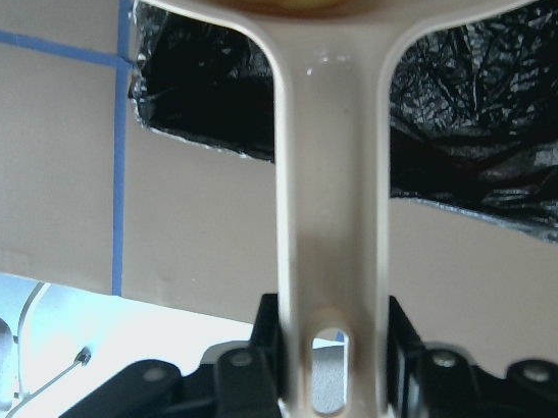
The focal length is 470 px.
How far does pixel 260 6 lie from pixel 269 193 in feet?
0.90

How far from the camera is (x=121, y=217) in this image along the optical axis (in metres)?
0.44

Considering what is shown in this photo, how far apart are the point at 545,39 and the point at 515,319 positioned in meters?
0.26

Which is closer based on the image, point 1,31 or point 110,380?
point 110,380

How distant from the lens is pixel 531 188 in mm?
290

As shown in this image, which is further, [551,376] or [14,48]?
[14,48]

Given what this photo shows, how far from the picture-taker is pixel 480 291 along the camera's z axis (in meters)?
0.42

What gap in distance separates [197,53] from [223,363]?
0.22 metres

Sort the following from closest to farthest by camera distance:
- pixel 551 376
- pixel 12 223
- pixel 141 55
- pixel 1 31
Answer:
pixel 551 376 < pixel 141 55 < pixel 1 31 < pixel 12 223

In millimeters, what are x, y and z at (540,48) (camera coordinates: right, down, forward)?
(159, -98, 285)

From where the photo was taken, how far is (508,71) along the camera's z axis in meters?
0.29

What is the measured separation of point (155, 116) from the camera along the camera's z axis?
0.28 metres

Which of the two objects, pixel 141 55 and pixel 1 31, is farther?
pixel 1 31

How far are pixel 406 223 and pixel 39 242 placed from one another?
0.34m

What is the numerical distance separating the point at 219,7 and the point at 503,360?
43.9 cm

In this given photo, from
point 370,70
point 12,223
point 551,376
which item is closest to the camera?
point 551,376

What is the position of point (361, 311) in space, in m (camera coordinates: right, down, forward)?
(0.024, 0.030, 0.136)

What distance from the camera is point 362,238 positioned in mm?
136

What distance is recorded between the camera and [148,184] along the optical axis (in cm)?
42.2

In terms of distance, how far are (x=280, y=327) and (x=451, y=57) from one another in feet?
0.77

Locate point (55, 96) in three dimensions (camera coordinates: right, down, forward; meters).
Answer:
(-0.188, -0.095, 0.405)

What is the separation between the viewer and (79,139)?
1.362ft

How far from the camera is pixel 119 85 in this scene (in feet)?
1.30
